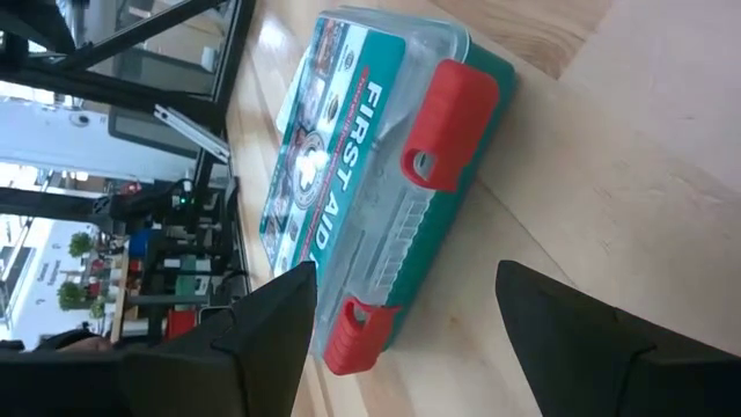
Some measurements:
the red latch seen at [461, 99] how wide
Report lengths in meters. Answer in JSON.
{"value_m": 0.022}

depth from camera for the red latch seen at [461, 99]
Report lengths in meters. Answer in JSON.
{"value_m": 0.114}

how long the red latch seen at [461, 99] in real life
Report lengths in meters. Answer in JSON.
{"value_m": 0.039}

